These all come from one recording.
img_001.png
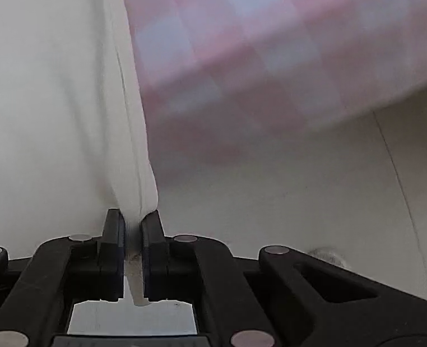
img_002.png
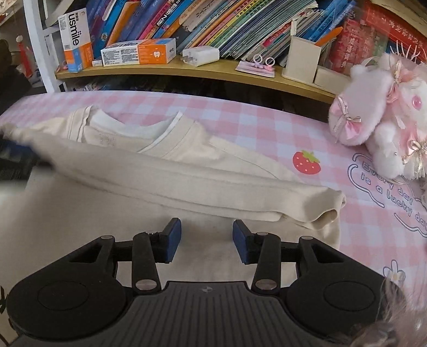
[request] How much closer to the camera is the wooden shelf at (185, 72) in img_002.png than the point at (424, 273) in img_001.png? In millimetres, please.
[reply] 348 mm
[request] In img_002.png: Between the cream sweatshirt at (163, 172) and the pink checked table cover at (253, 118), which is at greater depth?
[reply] the pink checked table cover
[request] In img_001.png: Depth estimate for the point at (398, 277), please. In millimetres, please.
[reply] about 679 mm
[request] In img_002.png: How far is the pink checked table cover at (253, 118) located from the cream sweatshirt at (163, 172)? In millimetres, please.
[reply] about 172 mm
